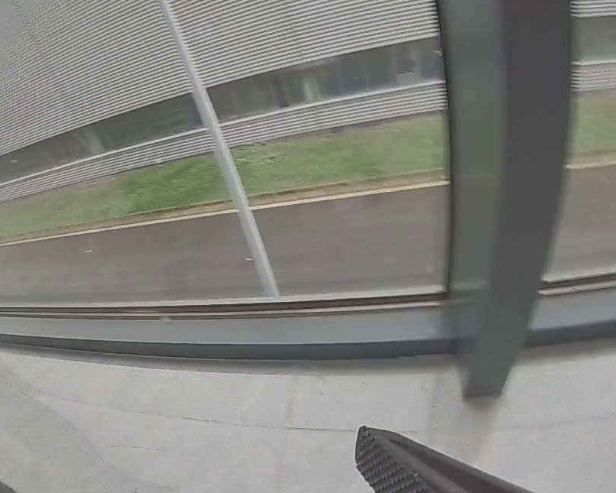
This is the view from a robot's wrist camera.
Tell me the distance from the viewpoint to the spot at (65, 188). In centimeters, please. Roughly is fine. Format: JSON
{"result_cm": 56}
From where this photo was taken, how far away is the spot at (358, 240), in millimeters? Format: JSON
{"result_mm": 616}
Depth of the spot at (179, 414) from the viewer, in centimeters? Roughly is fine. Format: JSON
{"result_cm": 62}
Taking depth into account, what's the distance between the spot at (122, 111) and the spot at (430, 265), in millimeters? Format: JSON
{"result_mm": 512}
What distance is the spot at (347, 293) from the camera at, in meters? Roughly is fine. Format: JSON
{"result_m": 0.69}
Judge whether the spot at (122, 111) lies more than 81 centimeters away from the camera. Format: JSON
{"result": false}
